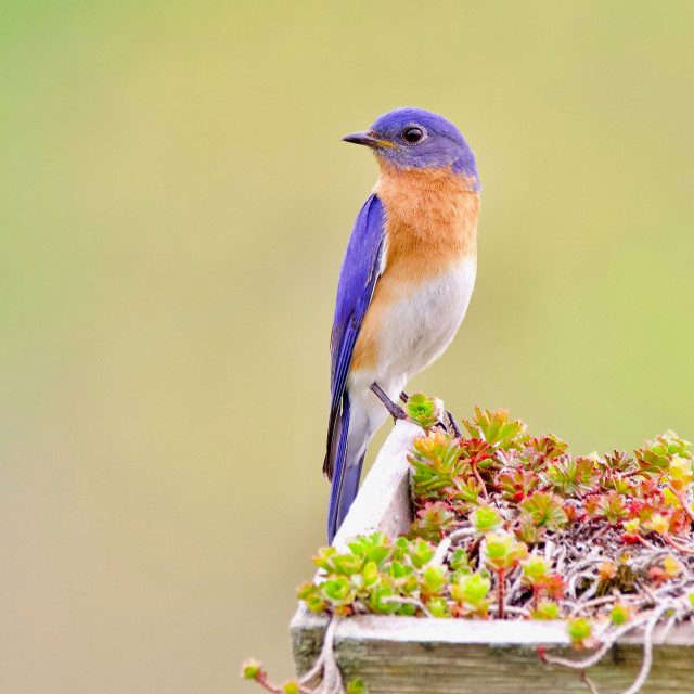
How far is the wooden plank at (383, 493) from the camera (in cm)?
478.7
